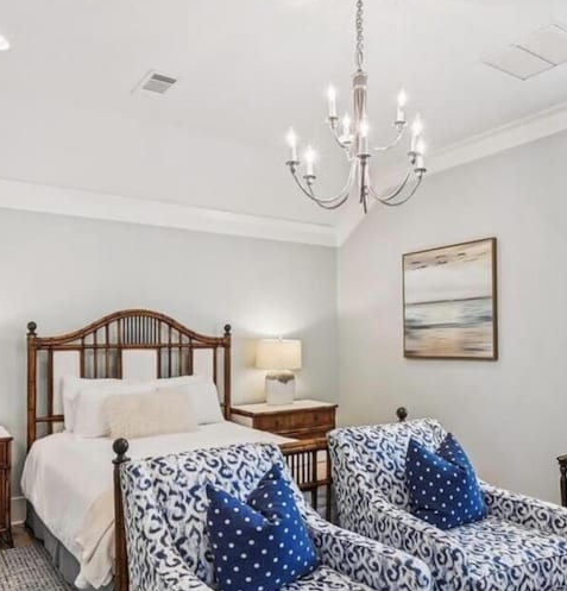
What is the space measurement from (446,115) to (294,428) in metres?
2.71

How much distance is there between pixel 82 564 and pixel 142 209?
2.91 m

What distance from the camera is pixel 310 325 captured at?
5.54m

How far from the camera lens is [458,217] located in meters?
4.57

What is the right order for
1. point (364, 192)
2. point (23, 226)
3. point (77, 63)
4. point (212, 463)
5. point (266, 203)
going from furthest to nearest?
point (266, 203) → point (23, 226) → point (77, 63) → point (364, 192) → point (212, 463)

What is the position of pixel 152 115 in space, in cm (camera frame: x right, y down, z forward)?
(-92, -126, 404)

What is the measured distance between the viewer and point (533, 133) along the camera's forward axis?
13.3 ft

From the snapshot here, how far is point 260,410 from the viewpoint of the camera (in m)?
4.66

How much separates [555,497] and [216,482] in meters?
2.78

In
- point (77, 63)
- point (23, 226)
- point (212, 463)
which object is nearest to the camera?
point (212, 463)

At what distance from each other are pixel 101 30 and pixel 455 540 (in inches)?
114

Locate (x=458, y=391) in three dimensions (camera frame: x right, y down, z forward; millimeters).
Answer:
(1393, 772, 4460)

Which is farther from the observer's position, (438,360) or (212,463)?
(438,360)

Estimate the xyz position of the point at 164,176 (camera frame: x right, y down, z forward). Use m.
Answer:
(-0.95, -0.94, 4.53)

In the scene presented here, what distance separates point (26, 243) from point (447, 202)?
10.7 feet

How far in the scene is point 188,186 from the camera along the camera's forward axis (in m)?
4.68

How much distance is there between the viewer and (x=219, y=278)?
498 cm

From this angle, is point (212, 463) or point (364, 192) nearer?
point (212, 463)

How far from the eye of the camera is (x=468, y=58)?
326cm

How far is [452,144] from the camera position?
4.54 meters

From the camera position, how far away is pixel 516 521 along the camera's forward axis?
98.7 inches

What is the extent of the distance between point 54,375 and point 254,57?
2.53 metres

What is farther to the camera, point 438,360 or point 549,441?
point 438,360
